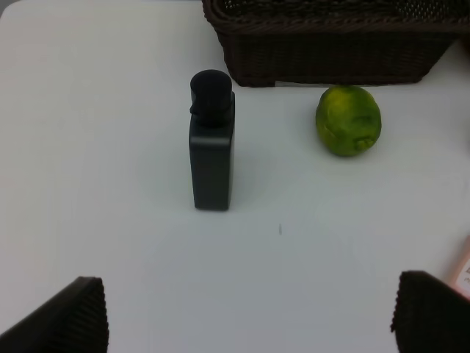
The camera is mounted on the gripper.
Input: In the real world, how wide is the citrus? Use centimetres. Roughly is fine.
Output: about 7 centimetres
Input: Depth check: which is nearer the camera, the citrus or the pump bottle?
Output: the pump bottle
